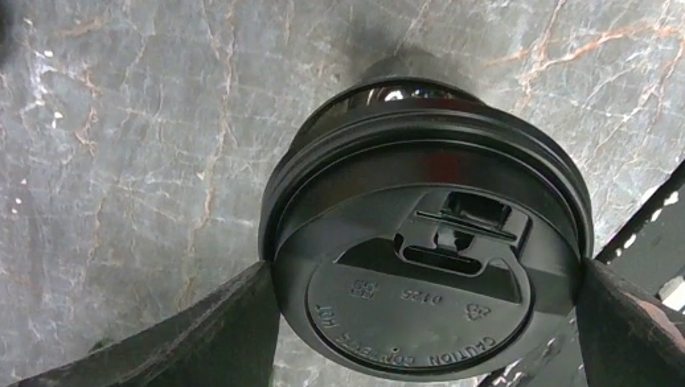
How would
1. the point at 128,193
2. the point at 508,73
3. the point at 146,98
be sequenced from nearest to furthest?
the point at 508,73 < the point at 146,98 < the point at 128,193

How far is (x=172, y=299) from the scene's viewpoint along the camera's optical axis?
36.2 centimetres

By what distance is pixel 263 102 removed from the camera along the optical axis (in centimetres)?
29.6

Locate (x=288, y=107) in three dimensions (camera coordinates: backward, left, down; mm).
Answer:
(-296, 26, -43)

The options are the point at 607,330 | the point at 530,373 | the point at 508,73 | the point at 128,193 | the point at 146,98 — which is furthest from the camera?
the point at 530,373

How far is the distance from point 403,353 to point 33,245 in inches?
10.78

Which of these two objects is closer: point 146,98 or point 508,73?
point 508,73

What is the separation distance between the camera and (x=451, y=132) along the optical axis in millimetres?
124

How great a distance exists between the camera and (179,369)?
0.089 metres

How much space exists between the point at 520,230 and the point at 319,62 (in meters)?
0.181

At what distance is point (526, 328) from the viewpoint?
0.145 metres

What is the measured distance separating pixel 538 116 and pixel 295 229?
0.189m

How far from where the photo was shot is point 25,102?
0.314 meters

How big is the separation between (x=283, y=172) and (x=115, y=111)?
0.199 m

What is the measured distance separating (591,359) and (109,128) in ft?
0.883

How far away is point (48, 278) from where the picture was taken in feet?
1.198

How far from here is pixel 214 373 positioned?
0.102 meters

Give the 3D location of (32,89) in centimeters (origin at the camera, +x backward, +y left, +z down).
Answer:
(-31.0, 15.1, -5.2)

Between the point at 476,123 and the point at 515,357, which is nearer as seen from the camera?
the point at 476,123

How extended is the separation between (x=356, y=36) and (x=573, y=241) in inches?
6.98

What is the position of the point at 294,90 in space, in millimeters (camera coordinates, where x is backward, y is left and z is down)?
(-292, 23, -51)

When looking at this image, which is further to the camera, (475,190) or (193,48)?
(193,48)

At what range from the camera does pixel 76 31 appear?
293 mm
